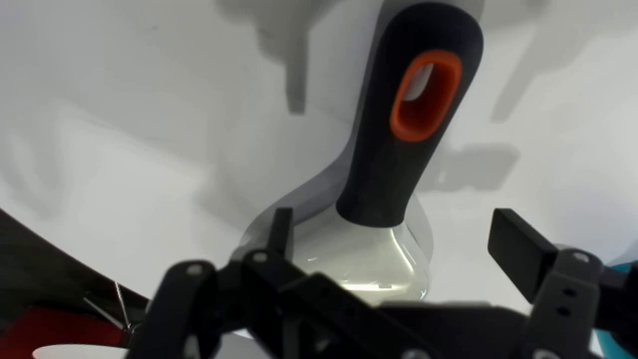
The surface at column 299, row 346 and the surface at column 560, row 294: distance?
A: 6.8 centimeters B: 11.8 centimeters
A
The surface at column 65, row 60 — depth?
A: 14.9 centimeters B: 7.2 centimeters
A
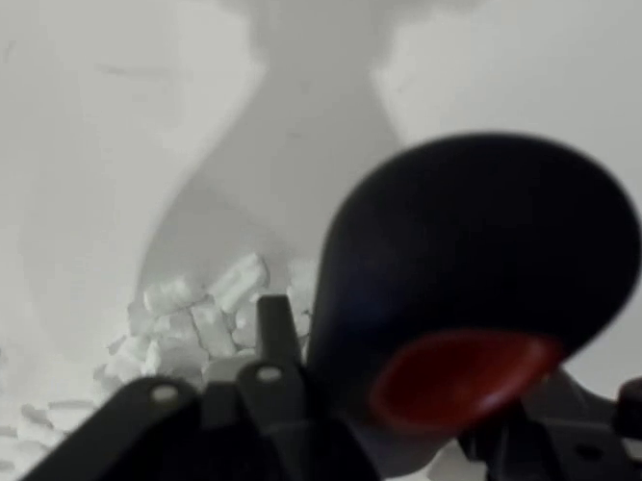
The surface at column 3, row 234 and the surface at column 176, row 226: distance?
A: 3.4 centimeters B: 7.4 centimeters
B
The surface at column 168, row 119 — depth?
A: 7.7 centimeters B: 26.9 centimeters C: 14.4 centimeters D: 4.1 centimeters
B
